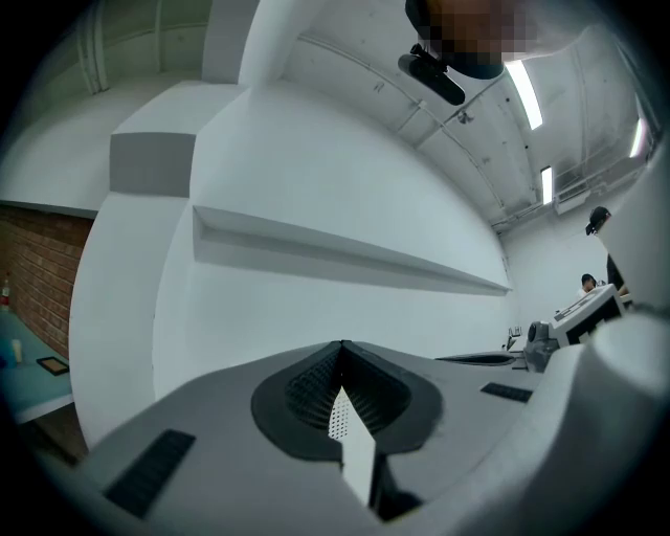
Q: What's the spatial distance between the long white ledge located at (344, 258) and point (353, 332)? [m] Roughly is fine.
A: Estimated: 0.37 m.
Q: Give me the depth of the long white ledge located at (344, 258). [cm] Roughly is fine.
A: It's 80 cm away.
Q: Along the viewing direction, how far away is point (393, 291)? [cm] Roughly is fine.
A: The depth is 89 cm.
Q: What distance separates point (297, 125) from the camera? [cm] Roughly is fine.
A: Maybe 75 cm.
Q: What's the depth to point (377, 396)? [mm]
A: Around 71 mm.
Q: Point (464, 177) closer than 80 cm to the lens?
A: no
